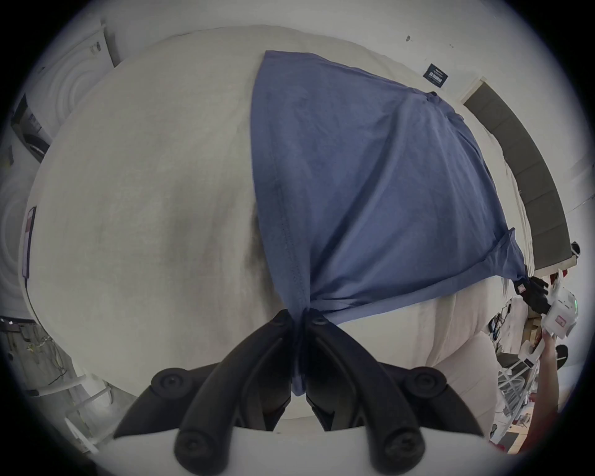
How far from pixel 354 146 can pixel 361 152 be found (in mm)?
11

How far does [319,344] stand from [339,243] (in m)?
0.093

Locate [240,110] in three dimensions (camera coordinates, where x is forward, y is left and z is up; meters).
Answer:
(0.174, 0.071, 0.160)

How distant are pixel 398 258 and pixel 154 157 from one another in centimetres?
28.7

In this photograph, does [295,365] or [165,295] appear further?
[165,295]

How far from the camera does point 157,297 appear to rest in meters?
0.117

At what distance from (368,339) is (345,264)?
0.080 m

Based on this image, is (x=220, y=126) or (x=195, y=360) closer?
(x=195, y=360)

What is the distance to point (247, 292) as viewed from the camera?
0.133 metres

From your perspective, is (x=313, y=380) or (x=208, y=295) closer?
(x=313, y=380)

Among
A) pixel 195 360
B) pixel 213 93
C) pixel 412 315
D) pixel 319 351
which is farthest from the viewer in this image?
pixel 213 93

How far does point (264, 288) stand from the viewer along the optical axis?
13.6cm

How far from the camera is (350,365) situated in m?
0.055

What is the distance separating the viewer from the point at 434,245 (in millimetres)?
173

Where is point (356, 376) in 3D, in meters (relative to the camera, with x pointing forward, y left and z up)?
(0.049, -0.021, -0.050)

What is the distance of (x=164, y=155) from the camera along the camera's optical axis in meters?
0.144

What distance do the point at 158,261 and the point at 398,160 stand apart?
286 mm

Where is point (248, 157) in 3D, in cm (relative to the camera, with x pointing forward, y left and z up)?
(15.9, 4.9, 8.0)

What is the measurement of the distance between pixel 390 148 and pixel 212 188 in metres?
0.210

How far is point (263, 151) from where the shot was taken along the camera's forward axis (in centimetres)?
15.9

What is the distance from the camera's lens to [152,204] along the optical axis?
13.2 cm

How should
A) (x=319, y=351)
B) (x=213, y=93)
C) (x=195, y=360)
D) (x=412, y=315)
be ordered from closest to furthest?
(x=319, y=351) < (x=195, y=360) < (x=412, y=315) < (x=213, y=93)

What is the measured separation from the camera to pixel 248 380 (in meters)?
0.049
